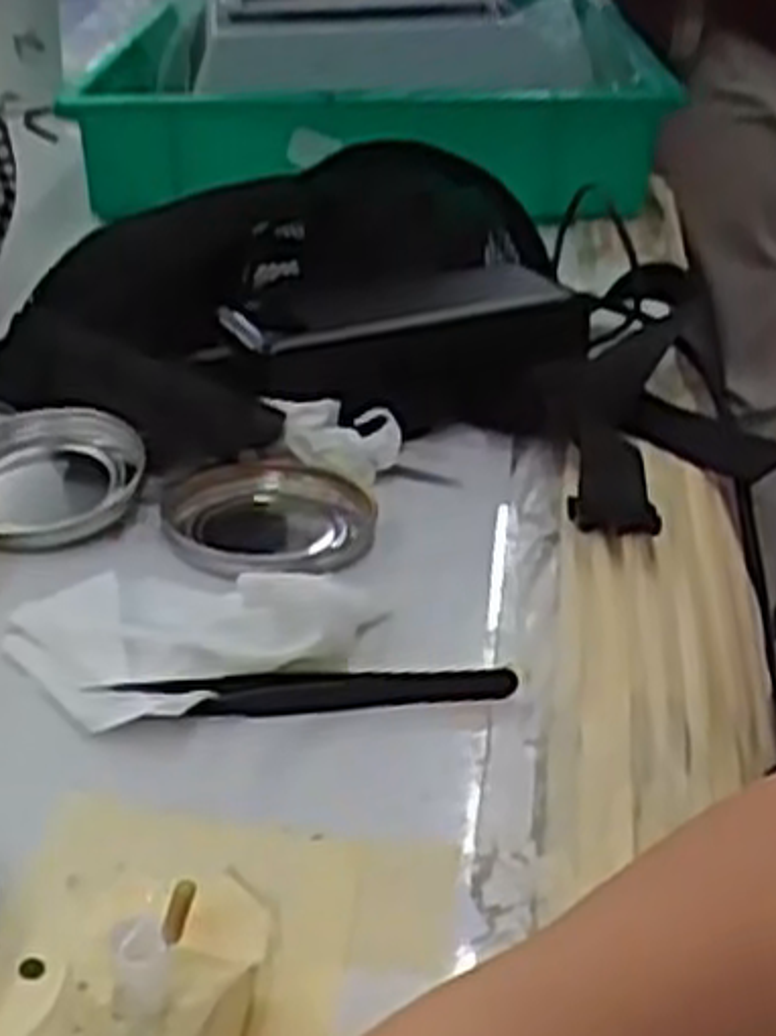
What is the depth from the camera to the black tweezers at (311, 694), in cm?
46.4
